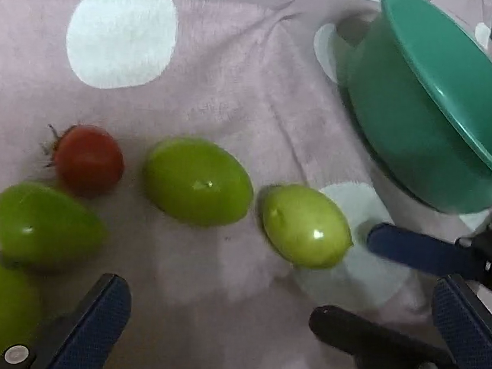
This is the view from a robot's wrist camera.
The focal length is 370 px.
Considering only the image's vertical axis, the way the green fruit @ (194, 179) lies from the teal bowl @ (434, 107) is down.
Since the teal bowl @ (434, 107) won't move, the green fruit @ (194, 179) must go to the right in the image to meet it.
